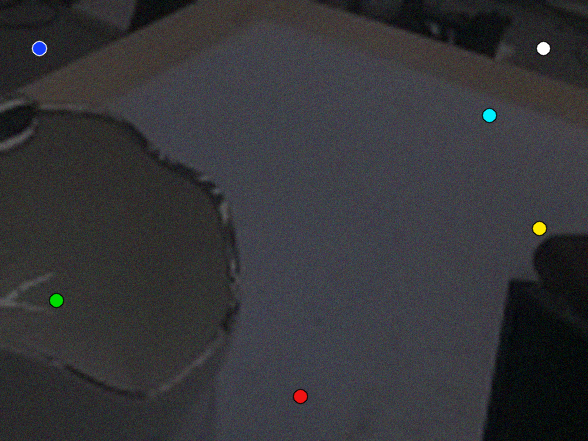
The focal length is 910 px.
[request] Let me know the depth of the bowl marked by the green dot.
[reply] 348 mm
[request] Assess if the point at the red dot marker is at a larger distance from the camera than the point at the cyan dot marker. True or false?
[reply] false
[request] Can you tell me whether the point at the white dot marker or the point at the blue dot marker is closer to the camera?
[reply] the point at the blue dot marker
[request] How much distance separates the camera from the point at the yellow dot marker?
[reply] 550 mm
